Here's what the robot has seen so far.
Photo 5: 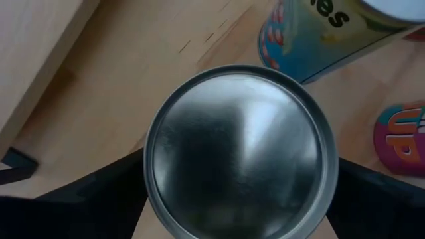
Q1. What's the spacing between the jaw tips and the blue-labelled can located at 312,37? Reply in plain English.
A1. The blue-labelled can located at 312,37 lies roughly 3.1 inches from the fingertips.

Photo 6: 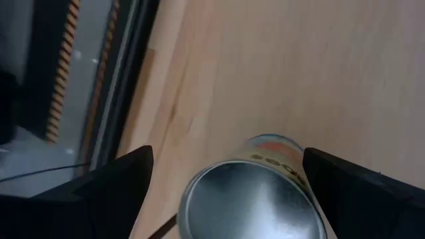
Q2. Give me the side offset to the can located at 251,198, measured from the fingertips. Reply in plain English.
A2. The left/right displacement of the can located at 251,198 relative to the tool tip is 0.4 inches to the right.

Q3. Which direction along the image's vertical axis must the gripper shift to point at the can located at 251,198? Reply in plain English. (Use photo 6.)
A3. In the camera picture, the vertical way to aim at the can located at 251,198 is down.

